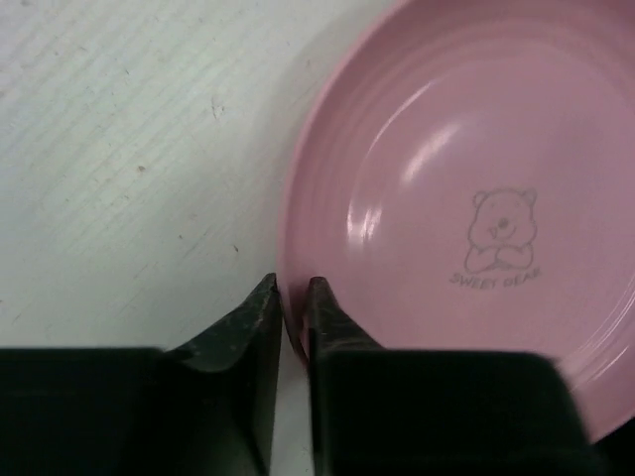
**Question:** From this vantage point, how far off is point <48, 393>? Reply in plain English.
**Answer:** The camera is 3.2 centimetres from point <48, 393>.

**Question:** How long would a straight line from point <182, 89> to point <544, 329> be? Reply in plain English.
**Answer:** Around 18.1 centimetres.

**Question:** What's the distance from my viewpoint to point <320, 55>? Reply in plain English.
**Answer:** Close to 14.6 centimetres.

**Question:** From this vantage point, how far off is point <544, 329>? Reply in plain English.
**Answer:** Looks like 17.5 centimetres.

